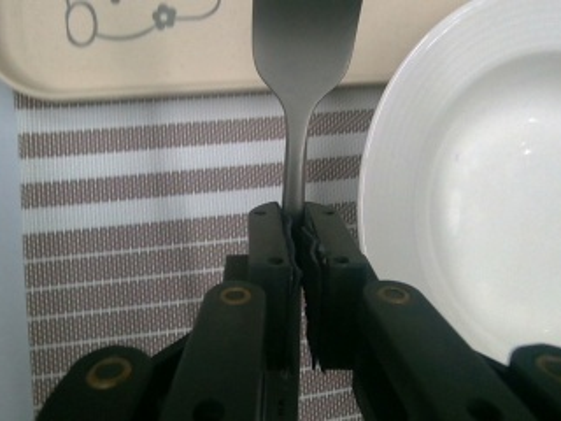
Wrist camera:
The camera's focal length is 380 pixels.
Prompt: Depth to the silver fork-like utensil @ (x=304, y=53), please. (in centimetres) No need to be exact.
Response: Around 10cm.

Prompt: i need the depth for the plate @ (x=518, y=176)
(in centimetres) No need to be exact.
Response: Around 20cm.

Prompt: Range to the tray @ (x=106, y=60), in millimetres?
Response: Around 170mm.

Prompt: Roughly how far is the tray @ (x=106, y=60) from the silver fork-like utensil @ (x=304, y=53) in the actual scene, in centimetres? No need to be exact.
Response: Around 12cm.

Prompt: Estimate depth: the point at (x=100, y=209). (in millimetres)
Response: Around 167mm.

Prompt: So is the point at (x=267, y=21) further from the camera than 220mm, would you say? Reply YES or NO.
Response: NO.

